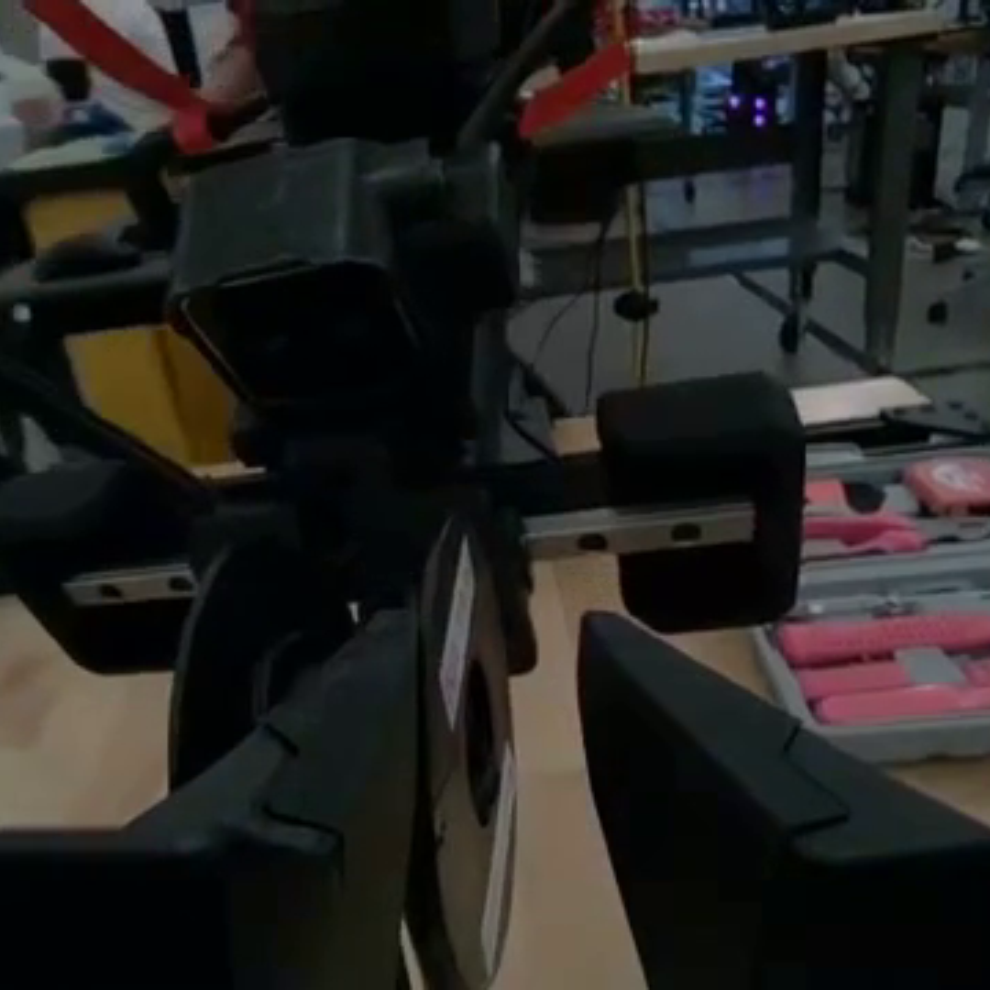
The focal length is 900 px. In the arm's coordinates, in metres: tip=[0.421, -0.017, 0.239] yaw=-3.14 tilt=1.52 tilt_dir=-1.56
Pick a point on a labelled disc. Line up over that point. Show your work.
Labelled disc: pixel (460, 862)
Where the gripper would land: below the picture
Gap right in the picture ≈ -0.008 m
Gap up in the picture ≈ 0.000 m
Picture right, in the arm's axes = (cos(yaw), sin(yaw)) = (cos(-3.14), sin(-3.14)) = (-1.000, -0.002)
Picture up, in the arm's axes = (-sin(yaw), cos(yaw)) = (0.002, -1.000)
Move = gap right × picture right + gap up × picture up = -0.008 × (-1.000, -0.002) + 0.000 × (0.002, -1.000) = (0.008, 0.000) m
Target = tip + move = (0.421, -0.017) + (0.008, 0.000) = (0.429, -0.017) m
Length of the move = √(0.008² + 0.000²) = 0.008 m
Lined up before moving (within 0.02 m)? 0.008 < 0.02, so yes
